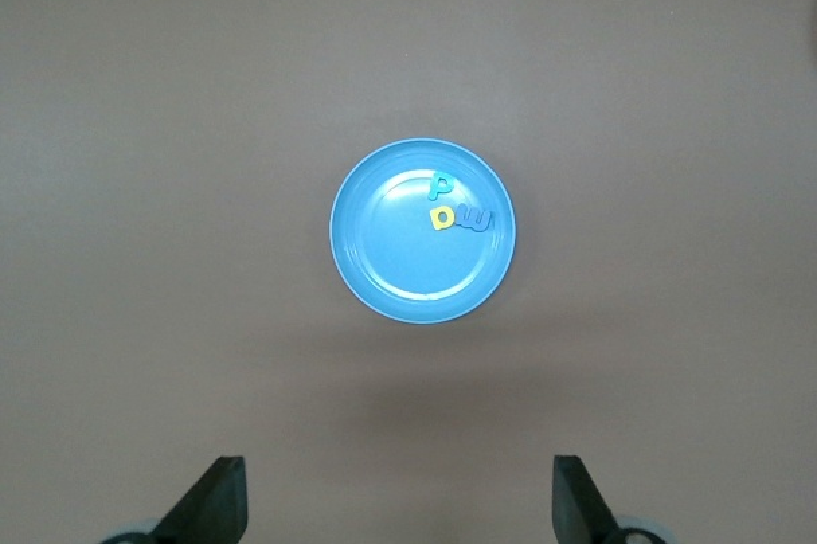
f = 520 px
Q1. Is the blue plate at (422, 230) on the gripper's line, within 3.4 cm? Reply YES or NO.
A1. NO

Q2. If I'm looking through this camera, how far away is the blue plate?
A2. Approx. 57.0 cm

